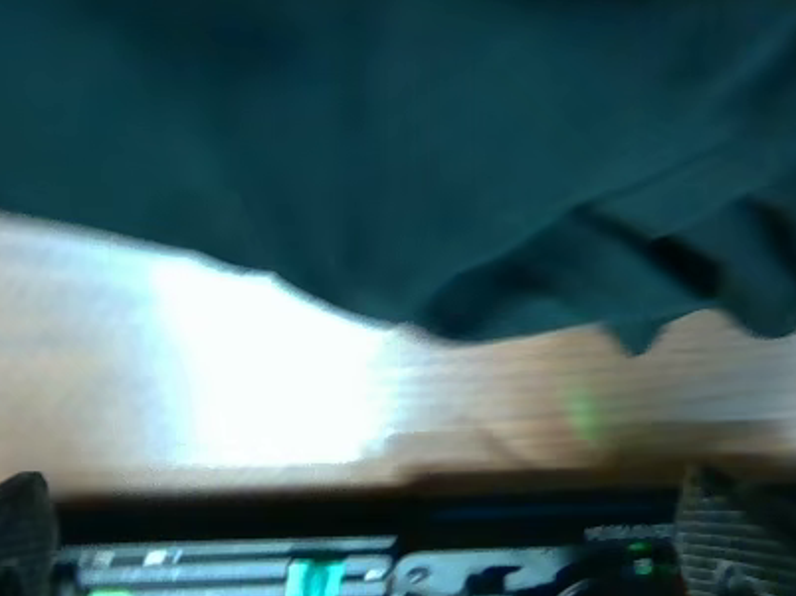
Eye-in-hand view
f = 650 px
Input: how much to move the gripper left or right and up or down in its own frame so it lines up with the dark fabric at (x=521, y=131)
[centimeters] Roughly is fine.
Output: To line the gripper up with the dark fabric at (x=521, y=131) in its own frame, it should move 4 centimeters to the right and 4 centimeters up.
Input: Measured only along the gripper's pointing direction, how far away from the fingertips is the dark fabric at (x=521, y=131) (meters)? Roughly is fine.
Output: Around 0.09 meters to go.
